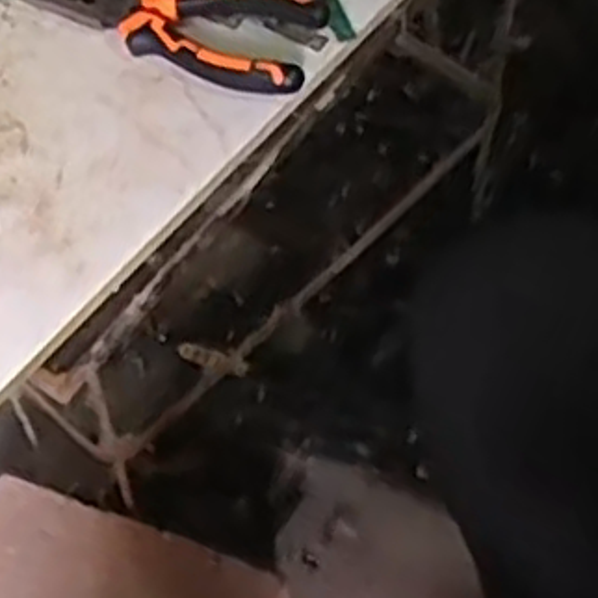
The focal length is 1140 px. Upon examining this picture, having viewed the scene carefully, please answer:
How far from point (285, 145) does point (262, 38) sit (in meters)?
0.06

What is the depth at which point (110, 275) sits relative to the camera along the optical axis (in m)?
0.48

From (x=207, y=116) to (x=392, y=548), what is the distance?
0.44 metres

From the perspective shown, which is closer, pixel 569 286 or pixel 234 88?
pixel 569 286

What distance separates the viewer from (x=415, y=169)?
104.0 centimetres

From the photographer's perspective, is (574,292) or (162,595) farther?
(162,595)

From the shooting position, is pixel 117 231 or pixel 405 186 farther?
pixel 405 186

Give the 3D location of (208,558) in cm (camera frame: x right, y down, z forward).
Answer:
(-6.1, 17.4, 76.9)

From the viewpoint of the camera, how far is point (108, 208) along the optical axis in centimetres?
49.9

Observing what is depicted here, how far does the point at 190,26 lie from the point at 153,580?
1.235ft

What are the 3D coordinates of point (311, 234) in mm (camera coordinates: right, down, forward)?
(10, -56, 1000)

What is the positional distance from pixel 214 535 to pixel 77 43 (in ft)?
1.46

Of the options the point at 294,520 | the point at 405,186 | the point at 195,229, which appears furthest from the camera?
the point at 405,186

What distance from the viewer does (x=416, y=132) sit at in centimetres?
103.9

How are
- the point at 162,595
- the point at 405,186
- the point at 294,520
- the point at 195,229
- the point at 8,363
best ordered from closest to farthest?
the point at 8,363
the point at 195,229
the point at 162,595
the point at 294,520
the point at 405,186

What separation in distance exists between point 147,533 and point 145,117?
0.35 meters

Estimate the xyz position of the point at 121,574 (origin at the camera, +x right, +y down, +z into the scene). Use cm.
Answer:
(-11.9, 18.4, 76.1)

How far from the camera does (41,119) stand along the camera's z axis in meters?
0.53

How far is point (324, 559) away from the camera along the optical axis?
86.1cm

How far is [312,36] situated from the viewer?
556mm

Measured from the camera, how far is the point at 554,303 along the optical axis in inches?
18.59

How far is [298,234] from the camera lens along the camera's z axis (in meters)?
1.00

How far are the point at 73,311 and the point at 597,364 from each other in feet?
0.70
